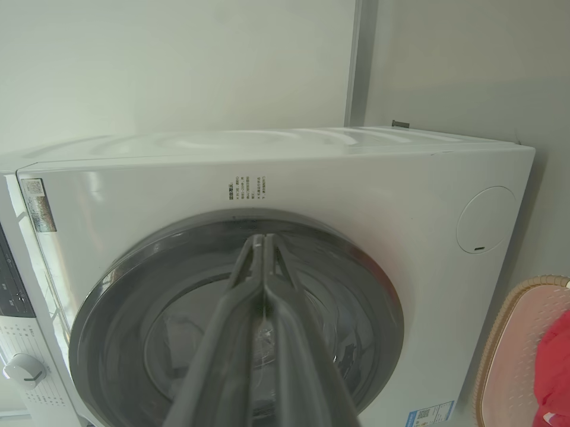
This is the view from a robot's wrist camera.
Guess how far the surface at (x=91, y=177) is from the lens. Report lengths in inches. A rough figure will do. 14
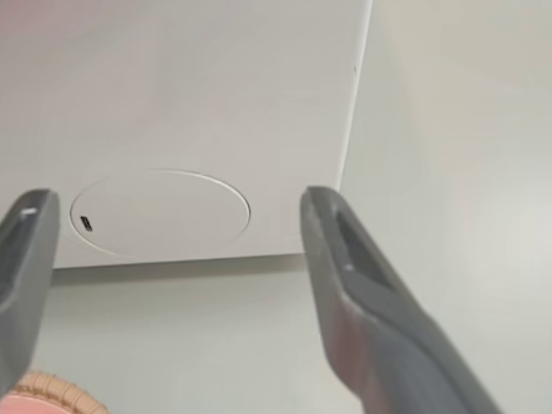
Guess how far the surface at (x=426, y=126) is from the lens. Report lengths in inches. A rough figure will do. 20
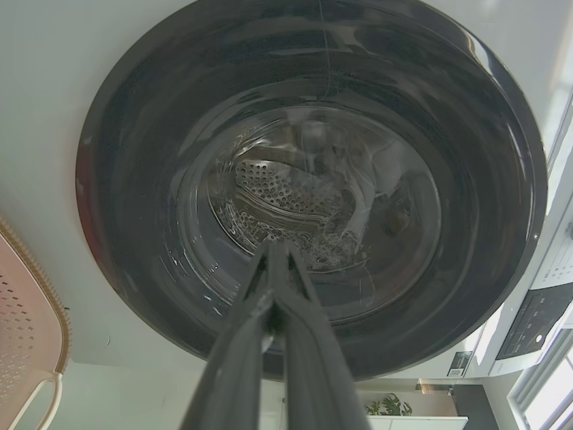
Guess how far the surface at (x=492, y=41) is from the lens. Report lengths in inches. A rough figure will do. 11
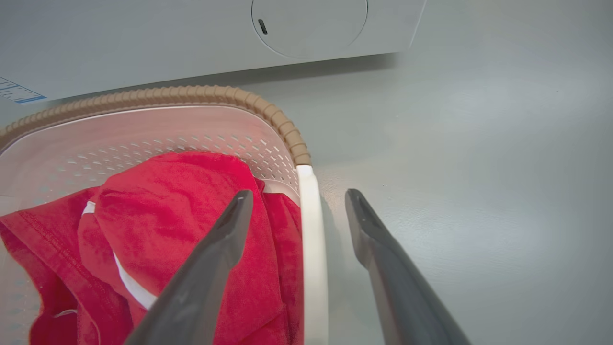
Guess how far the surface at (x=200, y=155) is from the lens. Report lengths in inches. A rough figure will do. 8
